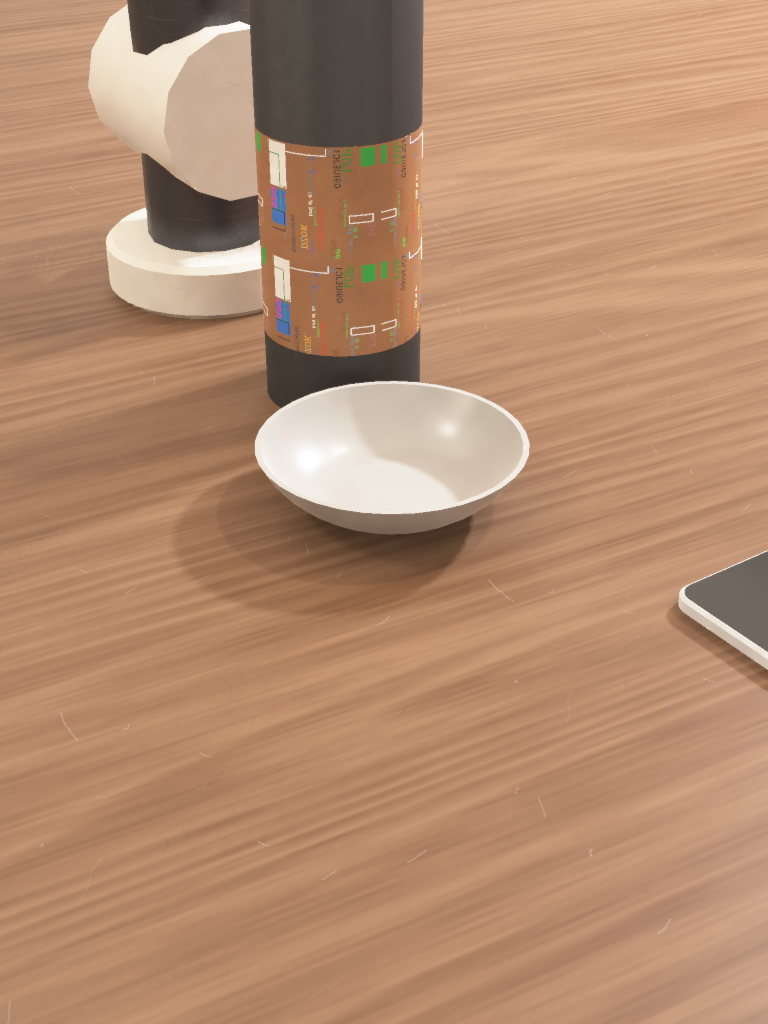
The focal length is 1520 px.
pixel (203, 797) to the bowl at (392, 455) straight line:
27 centimetres
depth reading for the bowl at (392, 455):
80 centimetres
camera range to pixel (320, 475):
78 centimetres
pixel (203, 797) z distance from camera:
58 centimetres
